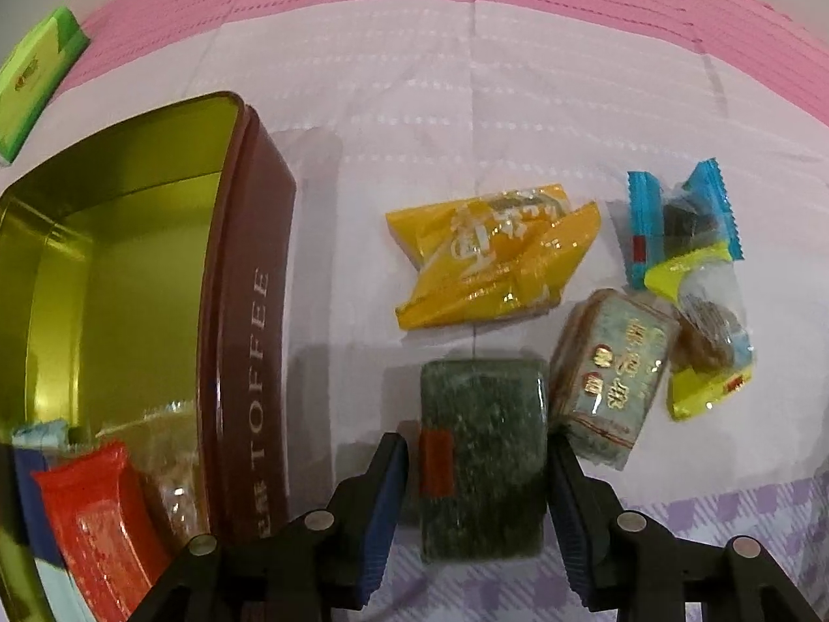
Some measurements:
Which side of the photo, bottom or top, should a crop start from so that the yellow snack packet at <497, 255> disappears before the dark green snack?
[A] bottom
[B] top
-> B
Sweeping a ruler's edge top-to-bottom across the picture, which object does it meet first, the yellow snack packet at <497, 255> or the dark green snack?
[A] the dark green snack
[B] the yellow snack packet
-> B
